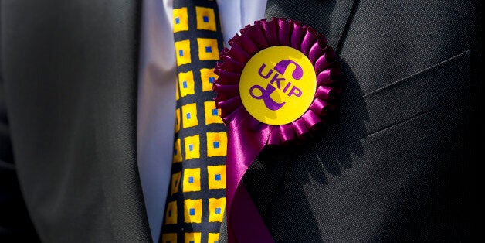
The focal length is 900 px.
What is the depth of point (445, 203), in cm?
54.5
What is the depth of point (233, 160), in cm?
56.0
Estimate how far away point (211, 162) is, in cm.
58.8
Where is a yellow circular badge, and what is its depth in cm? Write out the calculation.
Pixel: (278, 85)
Edge pixels: (256, 119), (298, 50)
Size in pixels = √((298 - 256)² + (119 - 50)²) = 81 px
Actual size ≈ 5.0 cm
Distance = focal length × actual size / size in pixels = 900 × 5.0 / 81 = 55.6 cm
